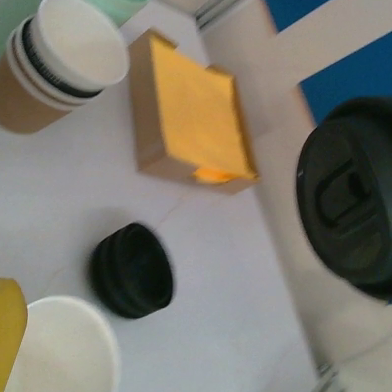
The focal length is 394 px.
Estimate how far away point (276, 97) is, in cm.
77.3
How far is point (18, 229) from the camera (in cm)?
35.7
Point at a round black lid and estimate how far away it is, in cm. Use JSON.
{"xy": [377, 192], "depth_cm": 13.9}
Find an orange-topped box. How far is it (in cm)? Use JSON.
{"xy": [192, 108], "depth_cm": 59.4}
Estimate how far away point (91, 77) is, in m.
0.318
